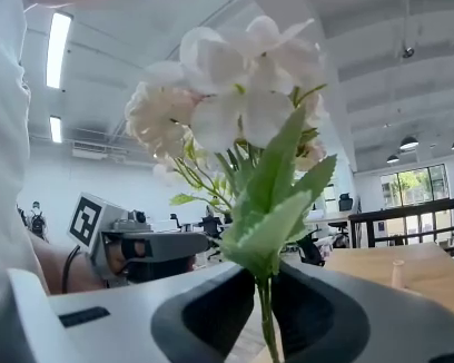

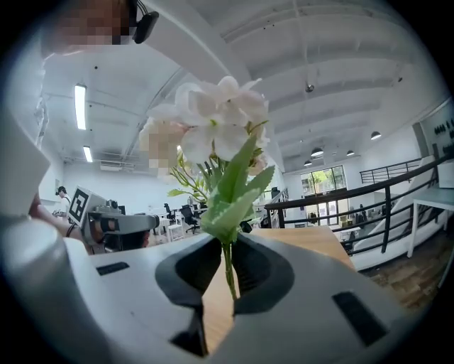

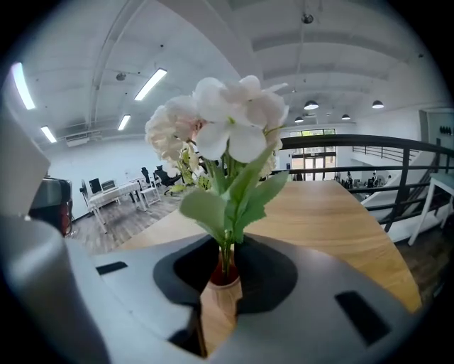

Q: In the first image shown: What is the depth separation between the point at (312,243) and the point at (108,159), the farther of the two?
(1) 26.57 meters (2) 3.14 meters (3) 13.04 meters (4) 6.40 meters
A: 2
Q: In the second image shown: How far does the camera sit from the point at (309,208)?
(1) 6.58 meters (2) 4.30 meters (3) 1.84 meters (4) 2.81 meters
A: 1
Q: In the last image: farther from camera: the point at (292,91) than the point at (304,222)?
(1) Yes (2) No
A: 1
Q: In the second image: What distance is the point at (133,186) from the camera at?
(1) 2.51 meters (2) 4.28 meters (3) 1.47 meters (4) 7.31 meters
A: 2
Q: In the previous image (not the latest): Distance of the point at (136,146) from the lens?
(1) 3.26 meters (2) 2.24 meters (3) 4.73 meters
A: 1
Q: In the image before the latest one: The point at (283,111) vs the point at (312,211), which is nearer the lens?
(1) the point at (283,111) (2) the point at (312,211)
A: 1
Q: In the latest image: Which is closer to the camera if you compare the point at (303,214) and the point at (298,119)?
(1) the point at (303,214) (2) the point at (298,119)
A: 1
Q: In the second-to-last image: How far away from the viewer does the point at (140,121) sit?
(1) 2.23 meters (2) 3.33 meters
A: 1
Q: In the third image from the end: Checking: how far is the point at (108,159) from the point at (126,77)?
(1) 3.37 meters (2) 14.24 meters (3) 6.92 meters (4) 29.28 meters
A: 1
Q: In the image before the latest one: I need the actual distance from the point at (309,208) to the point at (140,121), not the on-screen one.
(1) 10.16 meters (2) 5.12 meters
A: 1
